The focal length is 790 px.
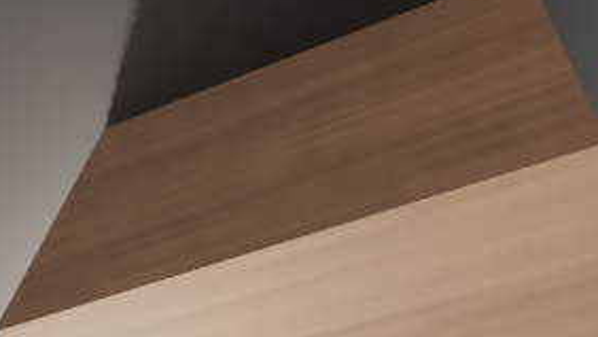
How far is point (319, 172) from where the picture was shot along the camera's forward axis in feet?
0.40

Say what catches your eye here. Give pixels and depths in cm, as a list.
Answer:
- block (342, 251): 10.9 cm

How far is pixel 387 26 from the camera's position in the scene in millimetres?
156

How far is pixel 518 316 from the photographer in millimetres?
113

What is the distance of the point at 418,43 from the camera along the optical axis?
143mm
